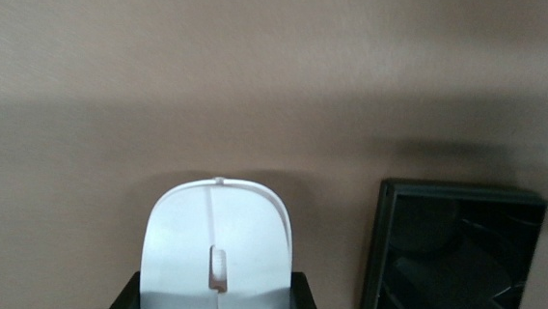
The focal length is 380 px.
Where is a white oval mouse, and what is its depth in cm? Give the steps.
Location: (218, 245)
Endpoints: (140, 283), (289, 283)
Size in pixels = 289 − 140 = 149 px
True size ≈ 5.5 cm
Distance from the camera = focal length × true size / size in pixels = 380 × 5.5 / 149 = 14.0 cm
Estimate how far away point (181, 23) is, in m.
0.162
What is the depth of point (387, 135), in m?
0.175
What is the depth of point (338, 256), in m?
0.186
